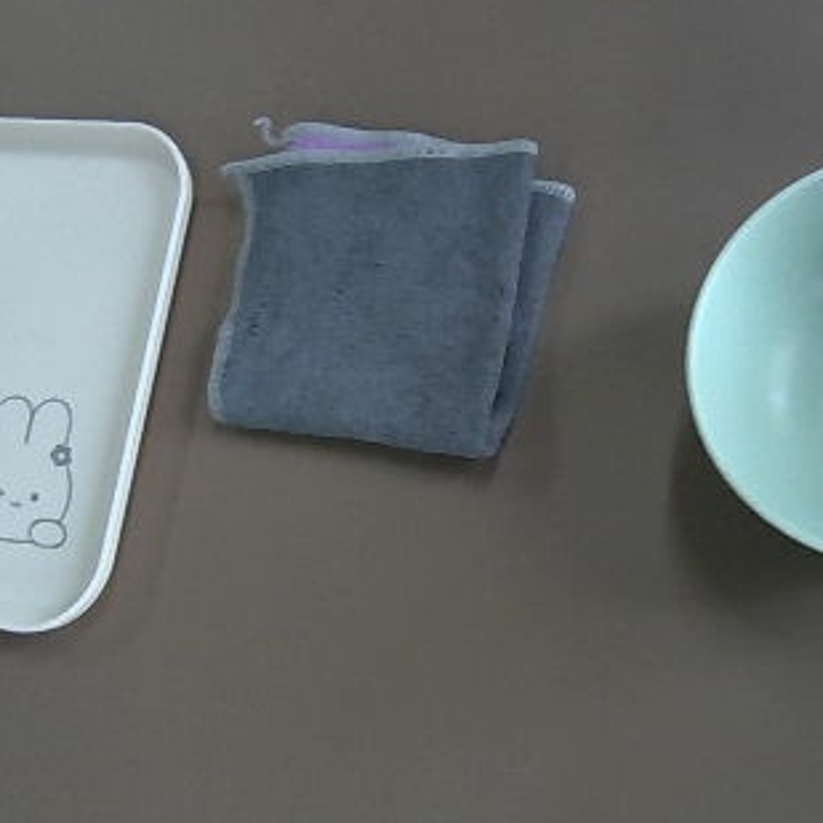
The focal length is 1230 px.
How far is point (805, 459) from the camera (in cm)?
41.9
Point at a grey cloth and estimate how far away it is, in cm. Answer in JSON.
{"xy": [400, 249], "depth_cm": 48.7}
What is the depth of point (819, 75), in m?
0.462
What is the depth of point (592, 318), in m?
0.467
